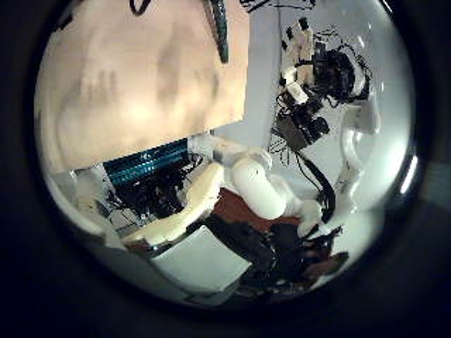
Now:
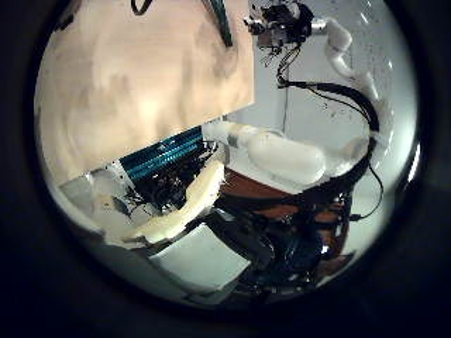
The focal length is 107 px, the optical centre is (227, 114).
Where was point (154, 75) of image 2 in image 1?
[147, 81]
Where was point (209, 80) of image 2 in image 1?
[200, 93]
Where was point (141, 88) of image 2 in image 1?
[132, 92]
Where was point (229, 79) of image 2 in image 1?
[220, 94]
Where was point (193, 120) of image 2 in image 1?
[181, 131]
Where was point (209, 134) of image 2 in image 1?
[194, 147]
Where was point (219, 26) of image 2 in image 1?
[218, 39]
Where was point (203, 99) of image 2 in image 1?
[193, 111]
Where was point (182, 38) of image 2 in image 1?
[181, 48]
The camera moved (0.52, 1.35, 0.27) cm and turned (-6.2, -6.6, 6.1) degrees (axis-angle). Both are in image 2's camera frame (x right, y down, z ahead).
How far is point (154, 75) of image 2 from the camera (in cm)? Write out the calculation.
Same point in image 1: (147, 81)
Lens distortion: too large to triangulate
Depth ~ 23.4 cm
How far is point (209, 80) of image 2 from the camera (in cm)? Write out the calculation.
Same point in image 1: (200, 93)
Lens distortion: small
Corrected for the turn = (200, 93) rotated by (6.2, 6.6, -6.1) degrees = (210, 84)
Shift in y = 84 - 80 = 4 px, too small to triangulate
Depth ~ 38.7 cm
